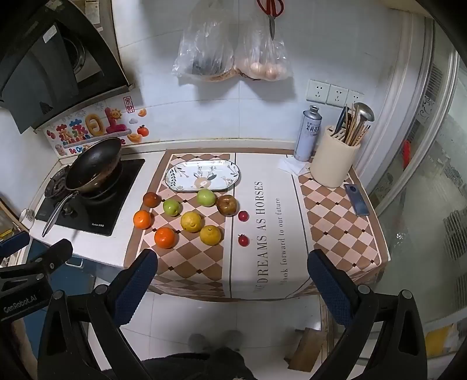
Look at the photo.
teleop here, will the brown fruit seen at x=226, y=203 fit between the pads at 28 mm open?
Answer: no
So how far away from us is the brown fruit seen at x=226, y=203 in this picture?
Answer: 534 mm
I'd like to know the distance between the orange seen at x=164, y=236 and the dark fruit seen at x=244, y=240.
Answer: 228 mm
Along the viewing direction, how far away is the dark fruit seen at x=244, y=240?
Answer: 500 mm
